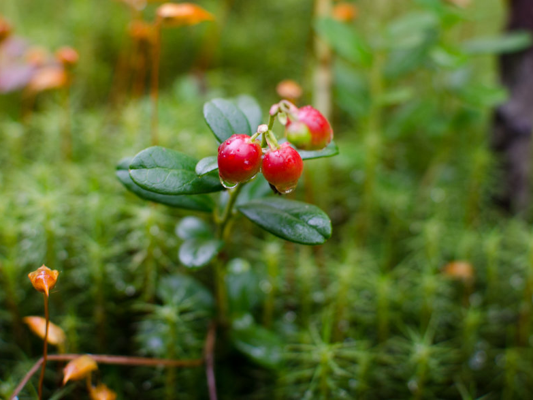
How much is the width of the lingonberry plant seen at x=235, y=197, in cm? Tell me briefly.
Probably around 4.4 cm.

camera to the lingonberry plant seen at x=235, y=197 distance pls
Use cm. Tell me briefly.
Estimated at 10.1 cm.

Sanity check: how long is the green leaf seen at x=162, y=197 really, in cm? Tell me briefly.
It measures roughly 2.0 cm.

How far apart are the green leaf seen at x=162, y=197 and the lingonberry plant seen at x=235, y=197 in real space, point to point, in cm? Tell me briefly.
Close to 1.5 cm.

